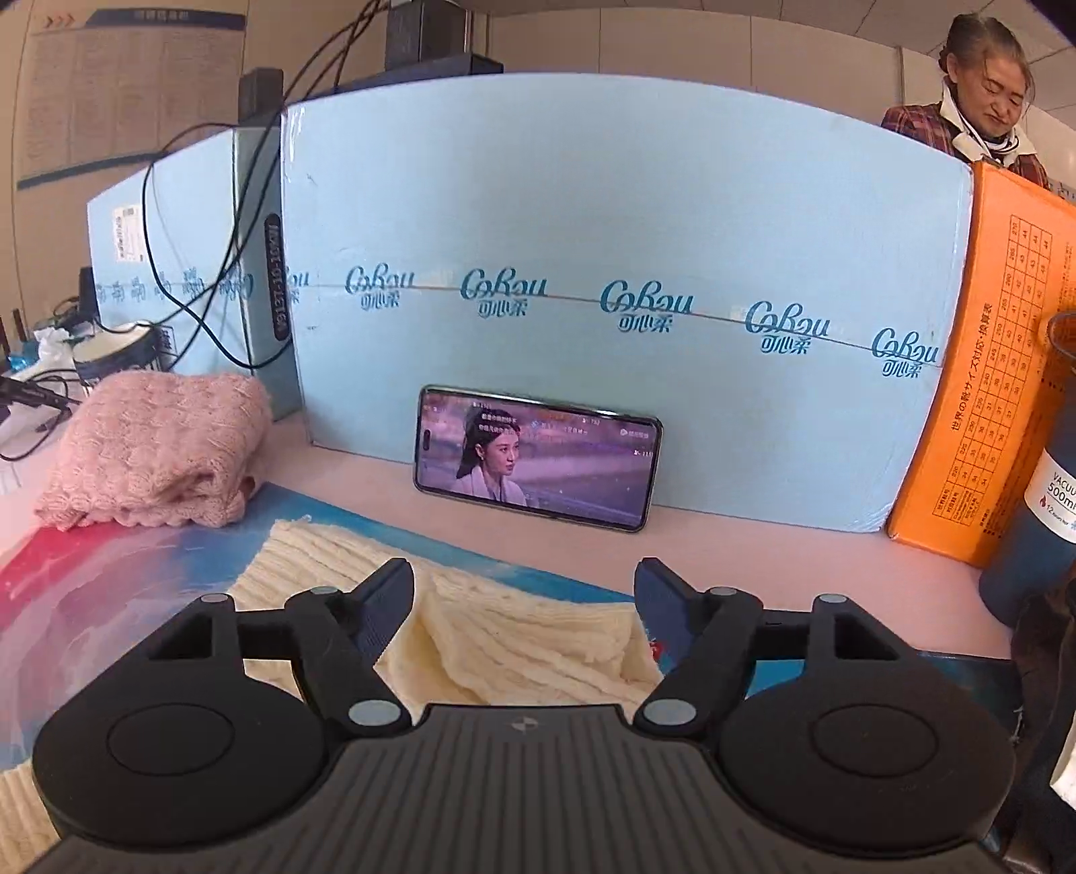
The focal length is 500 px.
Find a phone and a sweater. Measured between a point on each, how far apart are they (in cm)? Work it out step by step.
Phone: at (538, 458), depth ≈ 32.5 cm
Sweater: at (510, 645), depth ≈ 20.2 cm
Gap in the image plane ≈ 7.9 cm
Depth gap = 32.5 − 20.2 = 12.3 cm
Straight-line distance = √(gap in the image plane² + depth gap²) = √(7.9² + 12.3²) = 14.6 cm
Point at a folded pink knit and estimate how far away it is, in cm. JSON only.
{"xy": [155, 450], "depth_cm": 27.3}
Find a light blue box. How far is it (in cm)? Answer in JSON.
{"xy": [605, 235], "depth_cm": 26.9}
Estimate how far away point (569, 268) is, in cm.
28.3
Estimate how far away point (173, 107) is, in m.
1.441
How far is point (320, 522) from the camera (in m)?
0.313
